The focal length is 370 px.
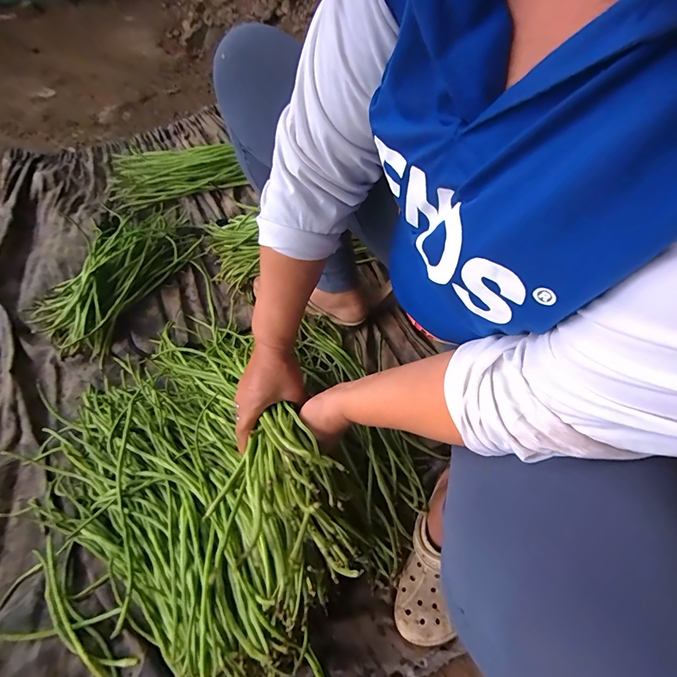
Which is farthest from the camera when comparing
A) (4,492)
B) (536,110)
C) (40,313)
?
(40,313)

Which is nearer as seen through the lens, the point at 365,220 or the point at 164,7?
the point at 365,220

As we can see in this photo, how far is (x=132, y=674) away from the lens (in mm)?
522

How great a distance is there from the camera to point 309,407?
0.466 metres

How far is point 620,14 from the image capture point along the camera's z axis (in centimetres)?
13.5

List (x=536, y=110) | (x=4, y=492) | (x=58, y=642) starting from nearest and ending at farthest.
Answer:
(x=536, y=110) < (x=58, y=642) < (x=4, y=492)

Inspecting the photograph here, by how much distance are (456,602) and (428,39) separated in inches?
14.63

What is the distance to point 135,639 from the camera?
1.759 ft

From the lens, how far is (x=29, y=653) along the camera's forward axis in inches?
20.28

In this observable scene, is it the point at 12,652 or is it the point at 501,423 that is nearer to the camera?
the point at 501,423

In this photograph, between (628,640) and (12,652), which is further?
(12,652)

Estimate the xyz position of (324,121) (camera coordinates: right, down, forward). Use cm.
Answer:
(-1.2, -18.7, 32.2)

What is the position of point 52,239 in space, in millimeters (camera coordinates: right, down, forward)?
(-691, -241, 906)

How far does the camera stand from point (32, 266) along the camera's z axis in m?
0.864

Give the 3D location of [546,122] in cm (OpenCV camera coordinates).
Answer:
(9.2, -9.6, 16.6)

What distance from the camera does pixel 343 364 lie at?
72.2 cm

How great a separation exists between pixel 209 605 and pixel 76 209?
0.962 m

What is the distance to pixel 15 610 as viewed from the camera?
1.810 ft

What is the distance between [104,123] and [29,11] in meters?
0.872

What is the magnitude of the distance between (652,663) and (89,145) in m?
1.451

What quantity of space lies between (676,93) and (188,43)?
5.738 feet

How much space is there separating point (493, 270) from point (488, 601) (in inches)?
9.43

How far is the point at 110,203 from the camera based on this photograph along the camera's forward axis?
3.228ft
